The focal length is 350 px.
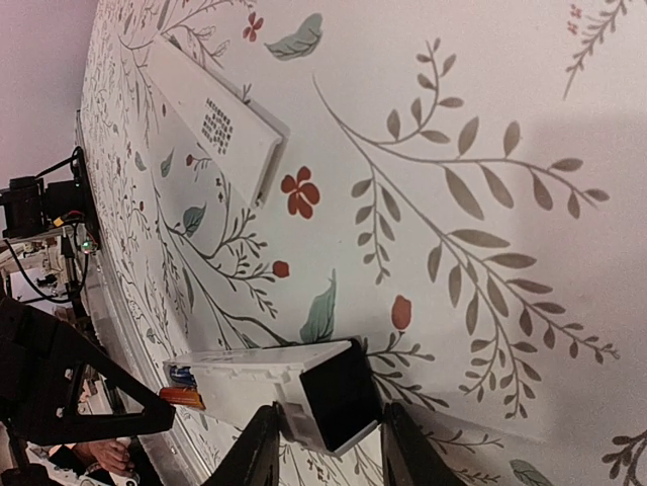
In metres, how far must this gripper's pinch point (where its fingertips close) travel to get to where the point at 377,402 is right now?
0.01

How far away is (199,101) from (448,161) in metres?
0.11

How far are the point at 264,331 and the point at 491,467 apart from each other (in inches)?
3.83

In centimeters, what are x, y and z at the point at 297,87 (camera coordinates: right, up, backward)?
(-0.9, 4.8, -10.0)

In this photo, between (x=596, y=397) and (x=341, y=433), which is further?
(x=341, y=433)

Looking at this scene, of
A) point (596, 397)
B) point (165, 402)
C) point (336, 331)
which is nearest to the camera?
point (596, 397)

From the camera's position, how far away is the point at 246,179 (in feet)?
0.38

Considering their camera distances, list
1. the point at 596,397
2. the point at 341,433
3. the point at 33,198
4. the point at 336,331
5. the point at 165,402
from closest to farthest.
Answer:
the point at 596,397
the point at 341,433
the point at 336,331
the point at 165,402
the point at 33,198

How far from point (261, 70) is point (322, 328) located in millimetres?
92

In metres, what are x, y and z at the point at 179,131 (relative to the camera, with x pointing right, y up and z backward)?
(-0.077, 0.058, -0.166)

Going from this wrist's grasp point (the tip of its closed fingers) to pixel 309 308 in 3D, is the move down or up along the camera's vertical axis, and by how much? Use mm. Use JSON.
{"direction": "up", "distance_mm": 31}

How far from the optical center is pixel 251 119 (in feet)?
0.37

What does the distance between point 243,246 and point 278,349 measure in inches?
1.72

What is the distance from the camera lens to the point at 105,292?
0.43 m

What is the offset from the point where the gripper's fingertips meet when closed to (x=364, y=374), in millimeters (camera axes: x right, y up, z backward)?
(10, 14, -3)

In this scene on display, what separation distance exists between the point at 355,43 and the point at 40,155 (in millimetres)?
766

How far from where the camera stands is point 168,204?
0.19 meters

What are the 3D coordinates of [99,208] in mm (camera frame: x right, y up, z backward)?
(-292, 43, -381)

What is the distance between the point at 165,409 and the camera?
0.533 ft

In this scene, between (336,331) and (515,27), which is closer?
(515,27)

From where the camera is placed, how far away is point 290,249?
0.377ft

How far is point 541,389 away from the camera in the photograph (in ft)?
0.20

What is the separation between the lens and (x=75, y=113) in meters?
0.53

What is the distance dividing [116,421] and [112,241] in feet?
0.83

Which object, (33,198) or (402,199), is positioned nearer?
(402,199)

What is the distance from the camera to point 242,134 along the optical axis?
0.12 meters

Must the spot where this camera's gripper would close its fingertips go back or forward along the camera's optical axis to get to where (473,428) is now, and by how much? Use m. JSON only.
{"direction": "back", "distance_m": 0.018}
